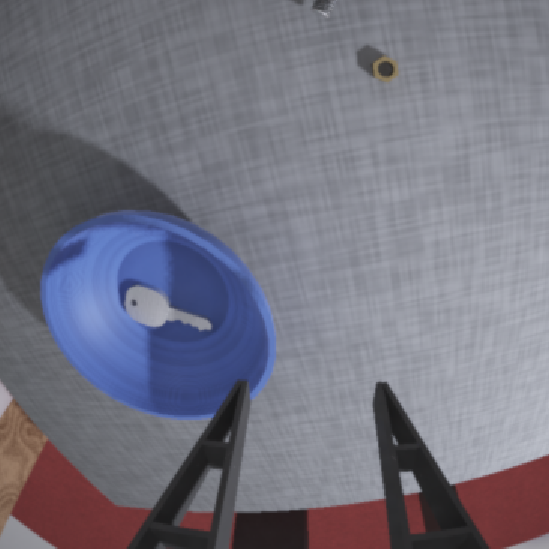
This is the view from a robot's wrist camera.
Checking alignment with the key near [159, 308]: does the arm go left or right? Left.
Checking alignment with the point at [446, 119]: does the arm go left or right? Right.
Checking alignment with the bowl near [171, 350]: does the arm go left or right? Left.
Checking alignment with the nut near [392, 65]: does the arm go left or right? Right.
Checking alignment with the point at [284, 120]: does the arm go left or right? Left.
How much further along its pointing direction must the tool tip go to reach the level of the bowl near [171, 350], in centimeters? 6.0 cm.
